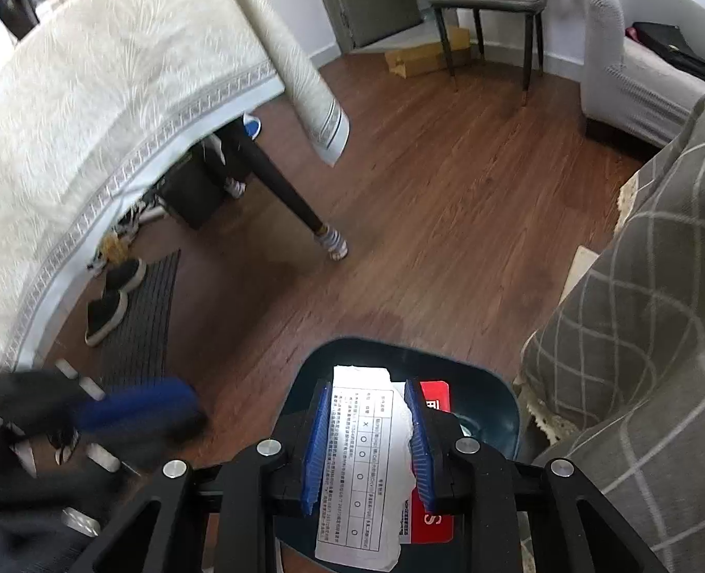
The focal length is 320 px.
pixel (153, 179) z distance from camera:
31.7 cm.
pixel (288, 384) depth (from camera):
62.0 cm.
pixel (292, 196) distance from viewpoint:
59.6 cm.
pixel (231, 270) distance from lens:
84.9 cm.
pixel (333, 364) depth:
34.2 cm.
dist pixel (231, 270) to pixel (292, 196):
36.1 cm.
